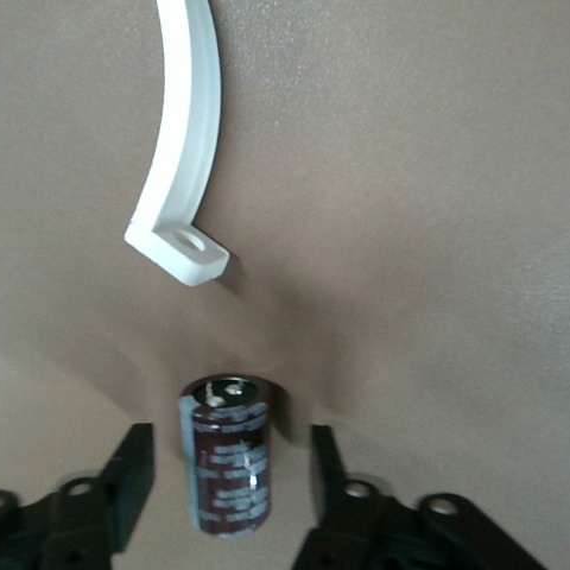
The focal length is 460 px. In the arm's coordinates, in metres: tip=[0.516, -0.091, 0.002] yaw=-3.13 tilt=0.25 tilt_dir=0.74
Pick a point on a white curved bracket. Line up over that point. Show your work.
White curved bracket: pixel (181, 154)
Spot straight below the gripper: (230, 464)
Offset right in the image ≈ -0.006 m
Offset up in the image ≈ 0.105 m
Image right, in the arm's axes = (cos(yaw), sin(yaw)) = (cos(-3.13), sin(-3.13)) = (-1.000, -0.012)
Image up, in the arm's axes = (-sin(yaw), cos(yaw)) = (0.012, -1.000)
Move = offset right · image right + offset up · image up = -0.006 · (-1.000, -0.012) + 0.105 · (0.012, -1.000) = (0.007, -0.105) m
Target = tip + move = (0.516, -0.091) + (0.007, -0.105) = (0.523, -0.196) m
Length of the move = √(0.007² + (-0.105)²) = 0.105 m
Lined up to begin with (within 0.02 m)? 0.105 ≥ 0.02, so no
